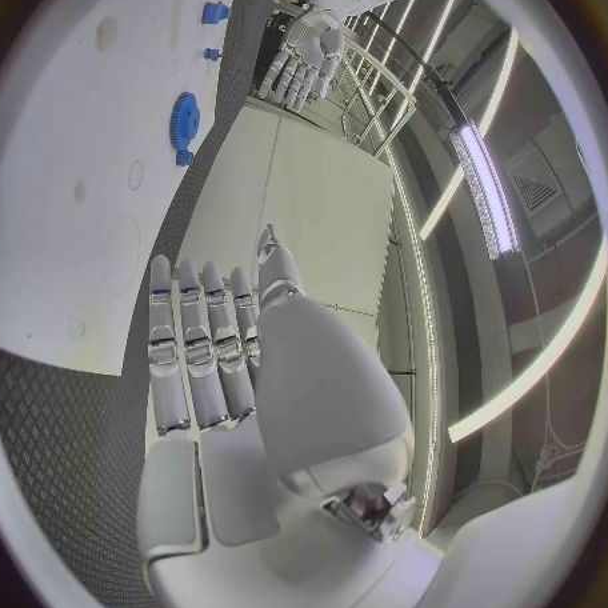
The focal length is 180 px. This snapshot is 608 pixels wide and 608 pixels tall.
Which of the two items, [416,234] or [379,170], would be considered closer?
[379,170]

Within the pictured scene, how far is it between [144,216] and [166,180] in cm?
5.7

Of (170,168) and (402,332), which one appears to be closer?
(170,168)

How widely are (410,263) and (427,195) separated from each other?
71.1 cm

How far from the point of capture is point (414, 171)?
1826mm

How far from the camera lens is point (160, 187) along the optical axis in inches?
6.46

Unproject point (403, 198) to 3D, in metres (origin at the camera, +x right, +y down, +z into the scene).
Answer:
(1.224, -1.027, 1.863)

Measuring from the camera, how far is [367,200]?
41.15 inches

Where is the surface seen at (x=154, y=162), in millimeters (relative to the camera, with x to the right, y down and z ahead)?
(-164, -128, 131)

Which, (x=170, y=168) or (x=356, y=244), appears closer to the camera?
(x=170, y=168)

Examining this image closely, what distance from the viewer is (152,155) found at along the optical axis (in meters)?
0.124

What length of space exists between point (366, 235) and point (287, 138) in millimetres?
676

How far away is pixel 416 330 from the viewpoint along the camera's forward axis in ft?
5.785

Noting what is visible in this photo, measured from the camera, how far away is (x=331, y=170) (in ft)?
3.103

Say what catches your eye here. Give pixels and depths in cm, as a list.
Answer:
- gear (182,122): 14.1 cm

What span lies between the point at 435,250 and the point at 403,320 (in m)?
0.751

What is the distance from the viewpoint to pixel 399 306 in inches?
75.46

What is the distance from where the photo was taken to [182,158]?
183mm
